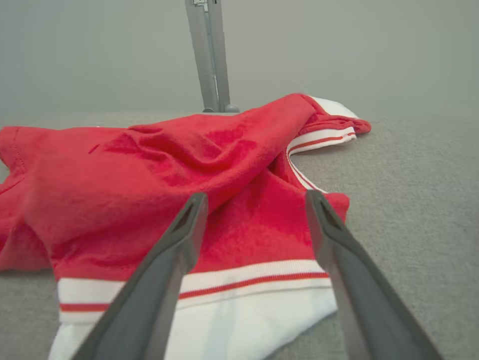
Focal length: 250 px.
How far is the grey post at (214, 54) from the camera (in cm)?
61.7
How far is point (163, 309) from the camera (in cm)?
6.6
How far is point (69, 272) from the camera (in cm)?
12.1
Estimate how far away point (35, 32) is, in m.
0.58
